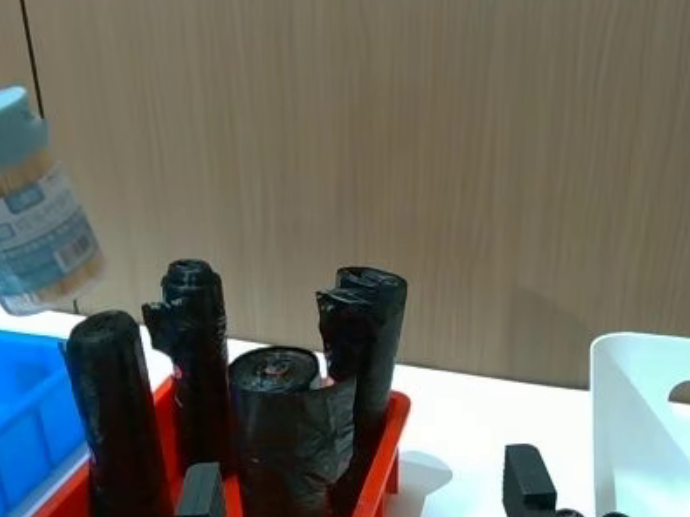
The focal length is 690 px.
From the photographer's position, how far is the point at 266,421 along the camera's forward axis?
0.320 m

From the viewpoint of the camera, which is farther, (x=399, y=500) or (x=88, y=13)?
(x=88, y=13)

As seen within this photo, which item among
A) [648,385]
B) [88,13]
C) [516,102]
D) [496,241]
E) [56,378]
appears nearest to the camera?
[648,385]

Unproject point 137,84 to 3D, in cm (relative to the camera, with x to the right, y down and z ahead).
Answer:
(-19.5, -16.3, 64.4)

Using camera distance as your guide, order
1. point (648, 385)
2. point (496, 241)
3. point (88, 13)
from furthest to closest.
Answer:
1. point (88, 13)
2. point (496, 241)
3. point (648, 385)

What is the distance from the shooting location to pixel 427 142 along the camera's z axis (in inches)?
22.82

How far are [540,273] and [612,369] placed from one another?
0.139 metres

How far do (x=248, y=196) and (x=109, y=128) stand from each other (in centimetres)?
15.7

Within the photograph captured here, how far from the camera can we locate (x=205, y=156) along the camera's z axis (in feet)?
2.129

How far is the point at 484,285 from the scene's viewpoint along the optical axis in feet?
1.998

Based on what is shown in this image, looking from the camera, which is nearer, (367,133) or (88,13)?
(367,133)

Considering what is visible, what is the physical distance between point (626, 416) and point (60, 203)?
39.3 cm

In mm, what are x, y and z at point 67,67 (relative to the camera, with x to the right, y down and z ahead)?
(-267, -184, 660)

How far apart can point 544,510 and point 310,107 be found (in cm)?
49.8

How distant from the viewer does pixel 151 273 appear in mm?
715

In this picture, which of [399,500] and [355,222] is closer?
[399,500]

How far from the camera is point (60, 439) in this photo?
51.7 centimetres

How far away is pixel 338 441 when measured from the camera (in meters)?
0.334

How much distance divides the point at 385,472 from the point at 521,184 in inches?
10.89

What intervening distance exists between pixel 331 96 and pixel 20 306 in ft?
1.214

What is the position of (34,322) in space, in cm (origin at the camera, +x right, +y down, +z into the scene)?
(-33.9, 7.0, 75.0)

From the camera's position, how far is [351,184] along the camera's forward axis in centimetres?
61.3

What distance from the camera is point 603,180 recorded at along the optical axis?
547mm
